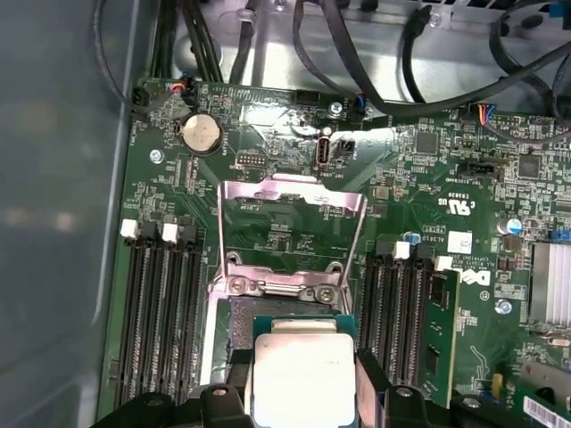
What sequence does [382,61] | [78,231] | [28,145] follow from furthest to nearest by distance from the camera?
[382,61], [78,231], [28,145]

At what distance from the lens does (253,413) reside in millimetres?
147

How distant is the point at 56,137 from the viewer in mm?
136

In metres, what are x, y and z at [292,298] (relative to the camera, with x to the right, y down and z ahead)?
(0.004, 0.042, 0.185)

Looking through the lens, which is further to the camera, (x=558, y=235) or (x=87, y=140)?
(x=558, y=235)

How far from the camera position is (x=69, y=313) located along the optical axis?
0.156 m

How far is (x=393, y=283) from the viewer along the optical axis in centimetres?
18.6

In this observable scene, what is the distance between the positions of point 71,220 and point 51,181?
2.2cm

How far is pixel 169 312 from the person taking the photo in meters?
0.186

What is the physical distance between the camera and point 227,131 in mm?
193

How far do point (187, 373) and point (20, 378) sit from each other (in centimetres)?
7.7

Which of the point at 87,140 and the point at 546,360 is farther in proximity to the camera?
the point at 546,360

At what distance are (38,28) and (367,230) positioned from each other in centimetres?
16.5

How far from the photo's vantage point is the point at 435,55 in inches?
8.29

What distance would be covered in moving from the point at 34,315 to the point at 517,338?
230 millimetres

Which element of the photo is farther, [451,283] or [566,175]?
[566,175]

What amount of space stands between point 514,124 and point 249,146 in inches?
5.82

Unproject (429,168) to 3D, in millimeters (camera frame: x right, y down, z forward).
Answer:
(80, -27, 194)

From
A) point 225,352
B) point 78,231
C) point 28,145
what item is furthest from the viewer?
point 225,352

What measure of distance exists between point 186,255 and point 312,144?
9.0cm

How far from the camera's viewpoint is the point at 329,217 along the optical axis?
191mm

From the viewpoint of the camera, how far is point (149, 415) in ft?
0.307

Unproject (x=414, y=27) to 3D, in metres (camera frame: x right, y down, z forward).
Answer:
(0.077, -0.112, 0.205)
